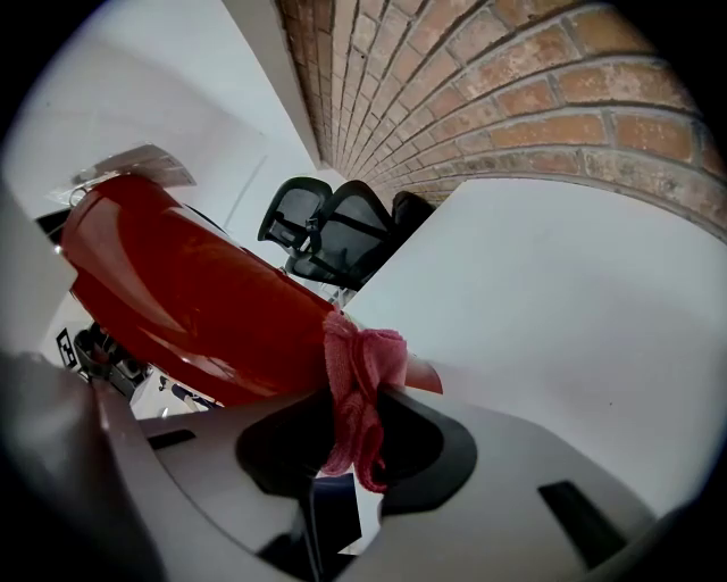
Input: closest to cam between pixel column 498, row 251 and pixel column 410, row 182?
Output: pixel column 498, row 251
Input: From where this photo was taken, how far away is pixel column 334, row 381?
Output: about 9.2cm
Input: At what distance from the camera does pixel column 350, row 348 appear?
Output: about 9.7cm
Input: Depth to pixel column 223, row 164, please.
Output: about 161.4cm
